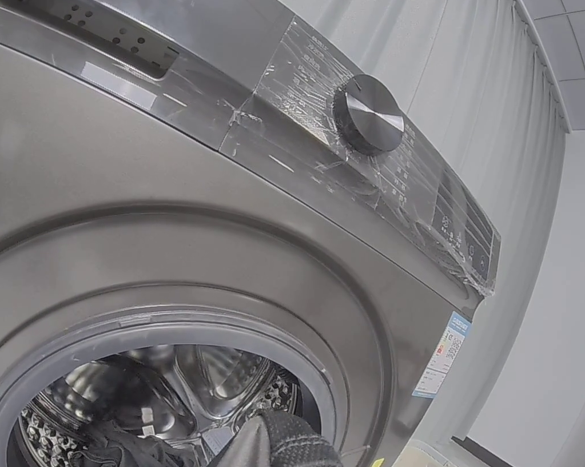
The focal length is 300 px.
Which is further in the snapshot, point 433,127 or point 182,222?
point 433,127

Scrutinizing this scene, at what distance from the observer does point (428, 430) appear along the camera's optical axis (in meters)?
1.512

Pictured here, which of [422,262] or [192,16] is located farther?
[422,262]

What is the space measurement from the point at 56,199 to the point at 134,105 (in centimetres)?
6.6

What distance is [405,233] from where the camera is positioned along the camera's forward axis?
246 millimetres

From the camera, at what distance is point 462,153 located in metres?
1.168

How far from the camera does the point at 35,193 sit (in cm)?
12.4

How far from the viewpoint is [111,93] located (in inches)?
5.32

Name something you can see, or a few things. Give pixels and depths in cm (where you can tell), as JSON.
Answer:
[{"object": "black garment", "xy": [295, 446]}, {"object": "washing machine", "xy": [178, 200], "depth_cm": 16.1}]

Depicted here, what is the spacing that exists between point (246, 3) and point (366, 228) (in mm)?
179

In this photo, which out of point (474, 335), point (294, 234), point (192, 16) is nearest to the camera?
point (192, 16)

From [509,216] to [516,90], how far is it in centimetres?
75.8

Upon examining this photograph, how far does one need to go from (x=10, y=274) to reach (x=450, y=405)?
213.7cm

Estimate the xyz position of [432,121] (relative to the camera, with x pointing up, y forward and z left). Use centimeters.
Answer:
(42.7, 104.3, -52.6)

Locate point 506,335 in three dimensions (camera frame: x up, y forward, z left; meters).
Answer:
(-0.696, 1.806, -1.553)

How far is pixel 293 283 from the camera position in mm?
217

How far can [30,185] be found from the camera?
0.122m

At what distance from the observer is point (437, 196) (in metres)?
0.264
